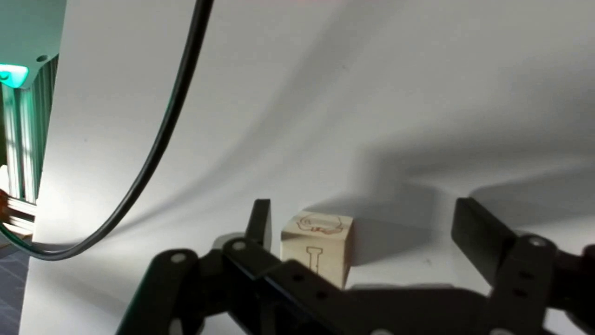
- How far does the camera sit from the spot at column 103, row 225?
a: 0.229 meters
b: 0.357 meters
- a: 0.229 meters
- Compared with the spot at column 70, row 233, is the spot at column 390, row 244 farther from the camera?
a: Yes
b: No
- b: No
- Is it the case that the spot at column 268, row 267 lies farther from the camera than the spot at column 546, row 52?
a: No
b: Yes
- a: No
- Checking: how far is the spot at column 546, row 52 from the spot at column 390, row 244?
a: 0.111 meters
b: 0.230 meters
- a: 0.111 meters
